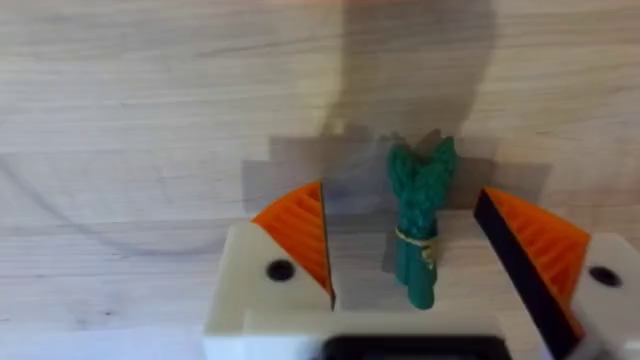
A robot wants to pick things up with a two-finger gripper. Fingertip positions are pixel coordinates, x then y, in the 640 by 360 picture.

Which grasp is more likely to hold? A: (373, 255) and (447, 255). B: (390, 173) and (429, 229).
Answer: A

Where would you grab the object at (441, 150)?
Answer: [[375, 215], [451, 214]]

